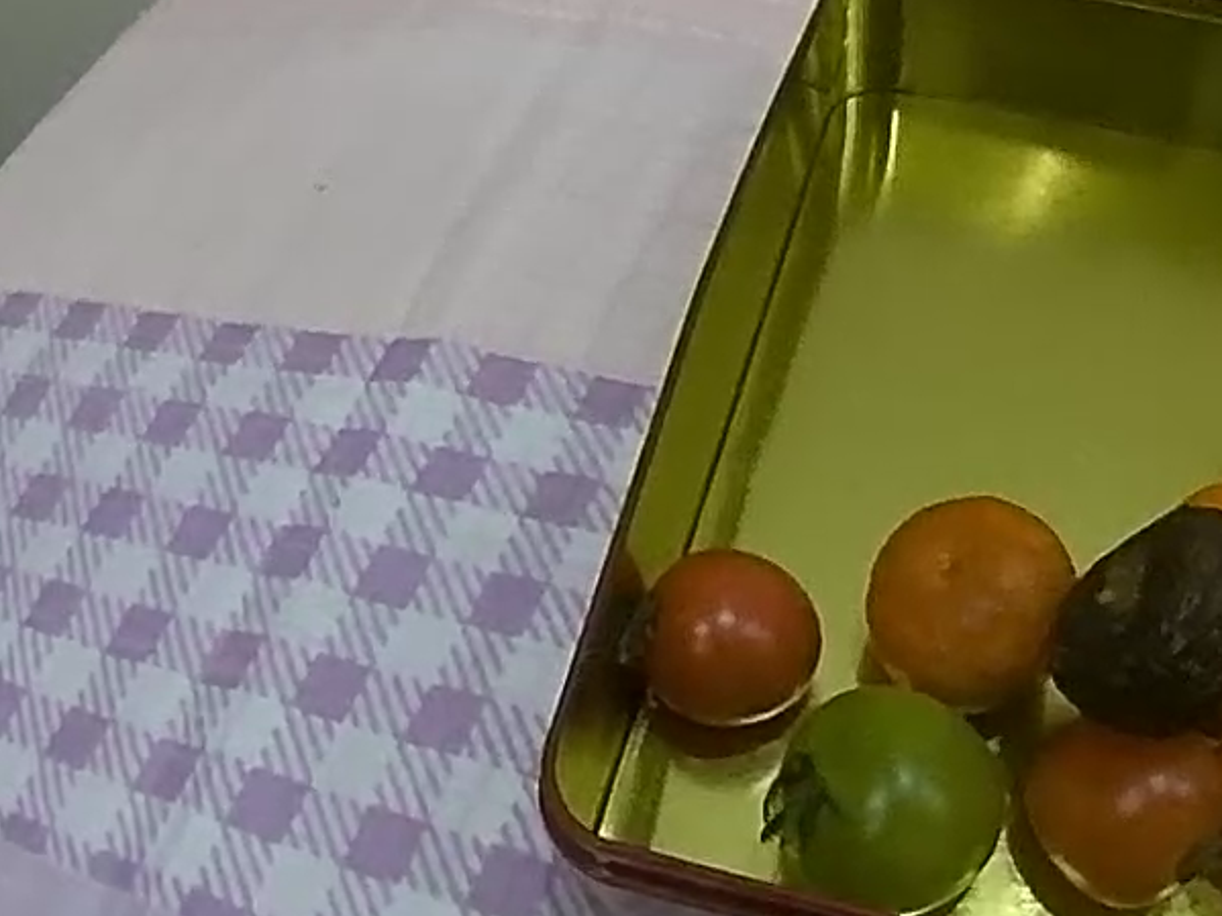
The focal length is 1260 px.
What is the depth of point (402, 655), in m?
0.238
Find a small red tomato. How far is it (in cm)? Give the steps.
Position in the image: (729, 645)
Endpoints: (692, 720), (766, 559)
Apparent span = sqrt((766 - 692)**2 + (720 - 559)**2) = 177 px
Actual span ~ 3.0 cm
Distance from the camera = focal length * actual span / apparent span = 1260 * 3.0 / 177 = 21.4 cm
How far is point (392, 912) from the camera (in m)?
0.213
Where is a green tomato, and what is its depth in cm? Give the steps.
Position in the image: (888, 802)
Endpoints: (790, 754), (993, 851)
Apparent span = sqrt((993 - 790)**2 + (851 - 754)**2) = 225 px
Actual span ~ 3.5 cm
Distance from the camera = focal length * actual span / apparent span = 1260 * 3.5 / 225 = 19.6 cm
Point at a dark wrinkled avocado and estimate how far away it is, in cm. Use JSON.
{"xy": [1159, 627], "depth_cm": 17.3}
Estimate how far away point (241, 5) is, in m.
0.372
